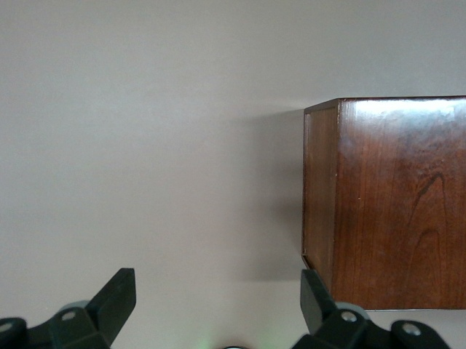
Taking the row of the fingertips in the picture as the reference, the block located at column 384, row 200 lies above it.
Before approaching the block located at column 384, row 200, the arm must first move 23.8 centimetres right and 0.4 centimetres up.
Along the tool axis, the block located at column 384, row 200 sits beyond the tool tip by 26.8 centimetres.
